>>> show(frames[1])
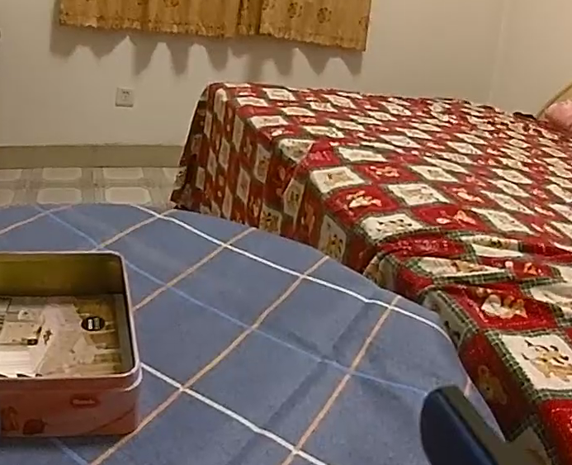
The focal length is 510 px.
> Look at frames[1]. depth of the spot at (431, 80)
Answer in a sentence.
The camera is separated from the spot at (431, 80) by 281.9 centimetres.
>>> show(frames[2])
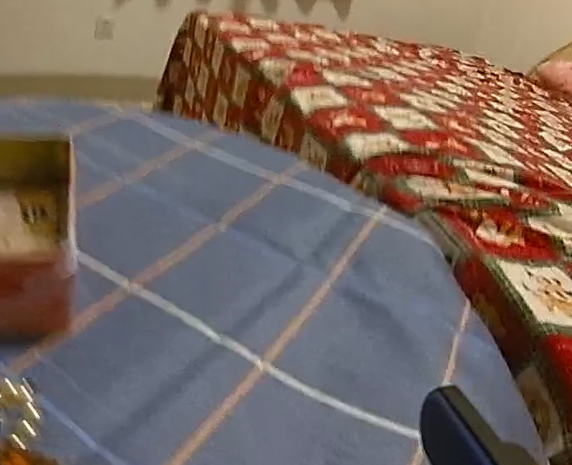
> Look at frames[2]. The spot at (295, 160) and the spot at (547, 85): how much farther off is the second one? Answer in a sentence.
Compared with the spot at (295, 160), the spot at (547, 85) is farther from the lens by 142.0 centimetres.
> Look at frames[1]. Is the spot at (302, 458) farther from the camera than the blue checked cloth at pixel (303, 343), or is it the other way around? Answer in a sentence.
When the spot at (302, 458) and the blue checked cloth at pixel (303, 343) are compared by camera distance, the farther is the blue checked cloth at pixel (303, 343).
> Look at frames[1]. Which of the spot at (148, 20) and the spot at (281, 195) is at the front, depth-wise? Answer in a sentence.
Between the spot at (148, 20) and the spot at (281, 195), the one closer to the camera is the spot at (281, 195).
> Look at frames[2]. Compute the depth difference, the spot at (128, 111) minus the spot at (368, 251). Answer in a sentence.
Relative to the camera, the spot at (128, 111) is deeper than the spot at (368, 251) by 13.0 centimetres.
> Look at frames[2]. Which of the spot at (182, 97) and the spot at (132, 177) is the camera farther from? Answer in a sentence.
When the spot at (182, 97) and the spot at (132, 177) are compared by camera distance, the farther is the spot at (182, 97).
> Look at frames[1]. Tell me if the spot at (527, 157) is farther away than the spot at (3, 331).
yes
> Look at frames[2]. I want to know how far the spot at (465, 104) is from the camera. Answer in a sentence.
Looking through the camera, the spot at (465, 104) is about 102.8 centimetres away.
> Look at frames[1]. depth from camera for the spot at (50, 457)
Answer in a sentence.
From the lens, the spot at (50, 457) is about 25.4 centimetres away.
